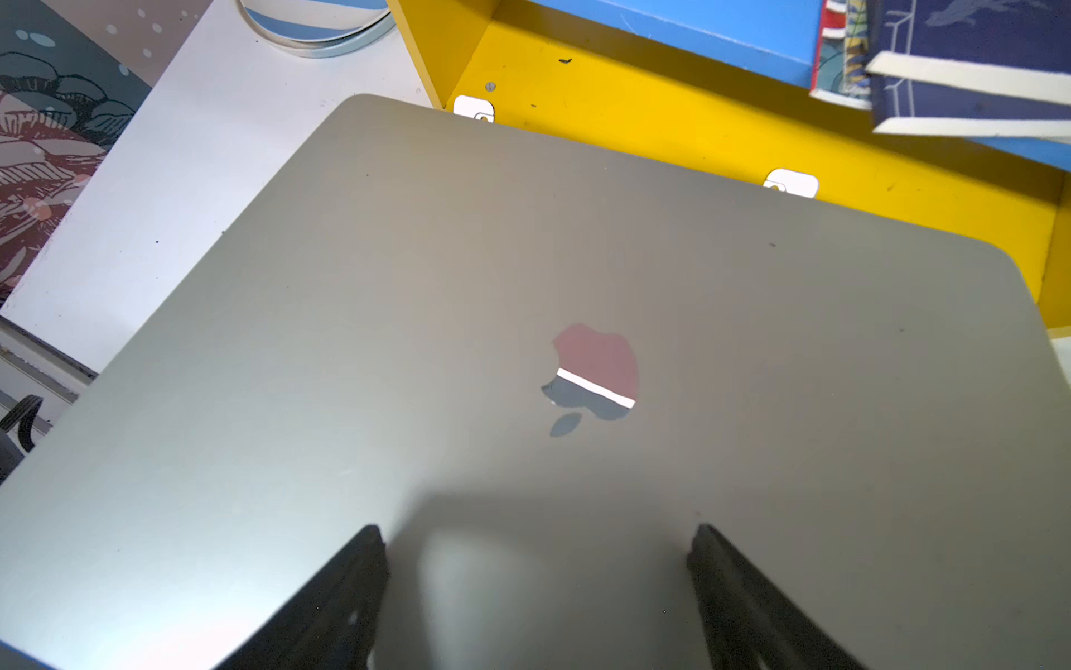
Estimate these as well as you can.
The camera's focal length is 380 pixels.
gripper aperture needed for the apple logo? 0.026 metres.
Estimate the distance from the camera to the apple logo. 0.118 metres.
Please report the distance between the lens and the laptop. 0.122 metres.
